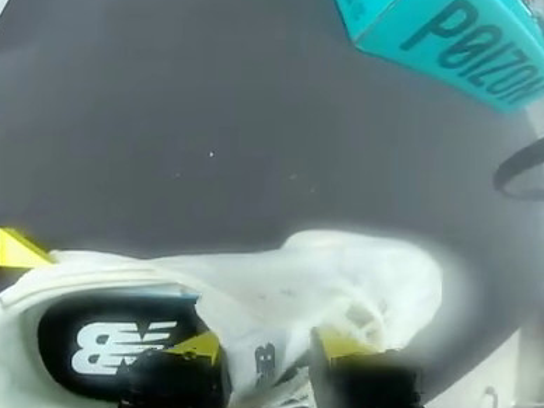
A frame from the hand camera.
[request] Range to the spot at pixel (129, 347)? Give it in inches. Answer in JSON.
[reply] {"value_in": 5.0}
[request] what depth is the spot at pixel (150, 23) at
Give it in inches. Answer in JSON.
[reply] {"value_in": 8.4}
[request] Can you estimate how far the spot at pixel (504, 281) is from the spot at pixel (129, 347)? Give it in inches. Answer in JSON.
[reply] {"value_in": 17.4}
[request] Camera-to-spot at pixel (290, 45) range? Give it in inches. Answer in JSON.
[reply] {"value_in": 10.2}
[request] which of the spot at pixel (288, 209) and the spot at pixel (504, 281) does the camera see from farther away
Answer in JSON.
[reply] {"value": "spot at pixel (504, 281)"}
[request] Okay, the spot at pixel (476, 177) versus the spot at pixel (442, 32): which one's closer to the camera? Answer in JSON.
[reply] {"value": "spot at pixel (442, 32)"}
